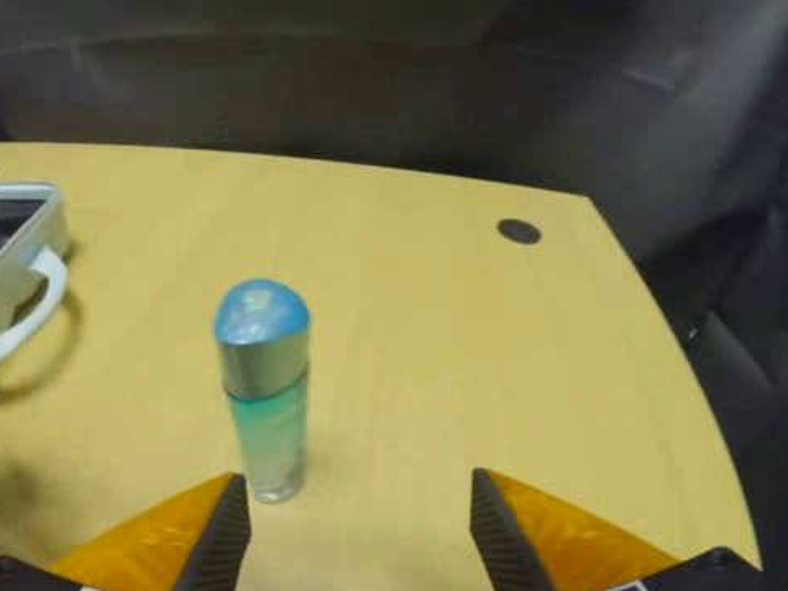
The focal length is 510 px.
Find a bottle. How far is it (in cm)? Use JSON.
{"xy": [261, 319], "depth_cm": 20.2}
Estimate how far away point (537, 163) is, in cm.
71.1
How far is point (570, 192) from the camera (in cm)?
73.4
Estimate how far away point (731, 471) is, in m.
0.287
